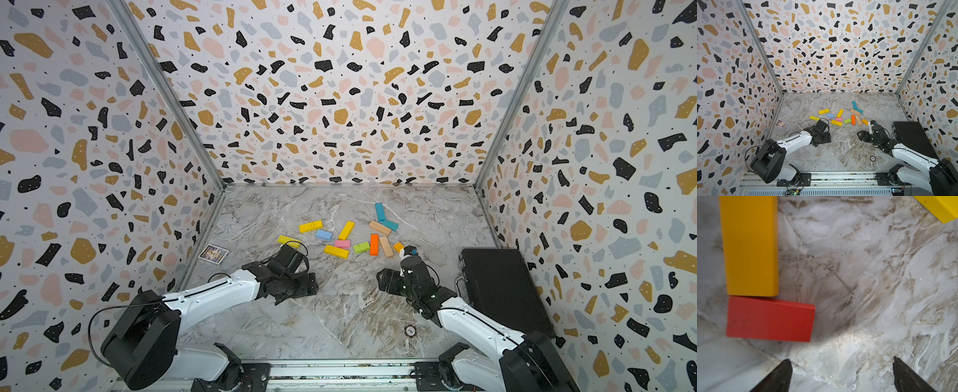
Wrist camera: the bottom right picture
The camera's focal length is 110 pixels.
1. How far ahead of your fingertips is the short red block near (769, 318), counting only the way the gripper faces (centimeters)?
1.2 centimeters
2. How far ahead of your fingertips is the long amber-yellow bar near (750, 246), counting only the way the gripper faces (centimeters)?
2.5 centimeters
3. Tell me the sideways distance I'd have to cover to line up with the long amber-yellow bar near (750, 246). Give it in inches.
left 2.6 inches
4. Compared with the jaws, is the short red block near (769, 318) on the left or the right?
left
